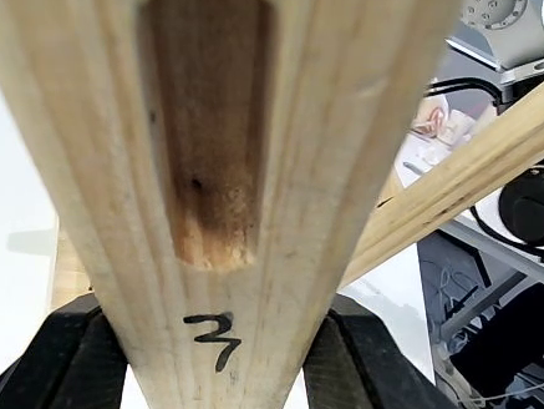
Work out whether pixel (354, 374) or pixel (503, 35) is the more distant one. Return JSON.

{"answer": "pixel (503, 35)"}

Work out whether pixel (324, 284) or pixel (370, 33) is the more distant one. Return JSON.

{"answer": "pixel (324, 284)"}

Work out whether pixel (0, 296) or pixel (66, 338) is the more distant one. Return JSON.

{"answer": "pixel (0, 296)"}

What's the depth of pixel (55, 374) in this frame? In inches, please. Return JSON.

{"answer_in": 2.1}

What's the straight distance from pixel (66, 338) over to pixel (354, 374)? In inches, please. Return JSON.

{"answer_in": 2.0}

